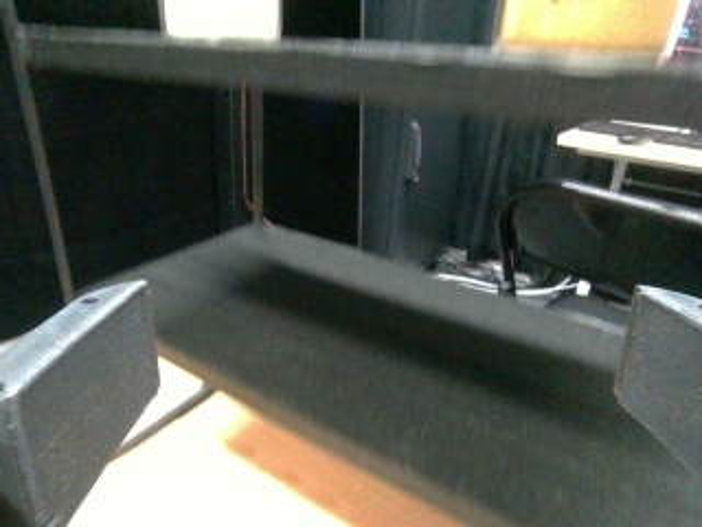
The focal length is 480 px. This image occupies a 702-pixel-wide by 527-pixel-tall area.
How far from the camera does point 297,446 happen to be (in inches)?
16.58

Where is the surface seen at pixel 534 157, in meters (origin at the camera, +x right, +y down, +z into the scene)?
(0.796, -0.464, 2.089)

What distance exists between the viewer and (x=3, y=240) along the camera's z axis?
1.160 meters

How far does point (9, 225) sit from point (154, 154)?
0.433 meters

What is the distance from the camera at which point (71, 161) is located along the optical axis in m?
1.232

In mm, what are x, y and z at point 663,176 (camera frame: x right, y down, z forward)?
(1090, -303, 1676)

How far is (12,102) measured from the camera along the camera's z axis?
3.554 ft

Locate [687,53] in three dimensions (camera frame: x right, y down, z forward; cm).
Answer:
(108.5, -67.6, 154.8)

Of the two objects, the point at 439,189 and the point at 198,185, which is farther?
the point at 439,189

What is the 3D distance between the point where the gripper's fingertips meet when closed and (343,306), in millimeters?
210

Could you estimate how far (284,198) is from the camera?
58.92 inches

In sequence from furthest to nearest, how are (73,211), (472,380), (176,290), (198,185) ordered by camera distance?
(198,185), (73,211), (176,290), (472,380)

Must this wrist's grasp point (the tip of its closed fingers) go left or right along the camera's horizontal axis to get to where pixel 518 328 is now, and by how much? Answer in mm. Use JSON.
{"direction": "right", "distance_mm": 102}

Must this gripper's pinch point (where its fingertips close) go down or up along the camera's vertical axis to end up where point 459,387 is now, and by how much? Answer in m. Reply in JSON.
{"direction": "down", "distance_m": 0.060}

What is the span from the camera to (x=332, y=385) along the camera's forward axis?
9.86 inches

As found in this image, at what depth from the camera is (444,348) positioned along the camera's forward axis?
28.7 centimetres

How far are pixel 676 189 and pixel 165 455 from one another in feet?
6.052

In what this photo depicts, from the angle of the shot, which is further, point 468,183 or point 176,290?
point 468,183

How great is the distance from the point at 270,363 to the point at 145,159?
52.13 inches

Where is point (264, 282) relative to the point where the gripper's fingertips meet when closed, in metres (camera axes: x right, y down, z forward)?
(-0.069, 0.007, 0.231)

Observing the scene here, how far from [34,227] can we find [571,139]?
1.541 m

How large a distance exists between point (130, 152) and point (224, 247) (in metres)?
1.145

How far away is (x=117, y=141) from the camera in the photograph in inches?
51.86

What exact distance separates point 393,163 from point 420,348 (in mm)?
1430

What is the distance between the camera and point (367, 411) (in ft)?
0.776

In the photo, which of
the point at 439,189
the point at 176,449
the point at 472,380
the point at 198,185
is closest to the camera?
the point at 472,380

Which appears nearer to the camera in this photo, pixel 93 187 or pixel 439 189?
pixel 93 187
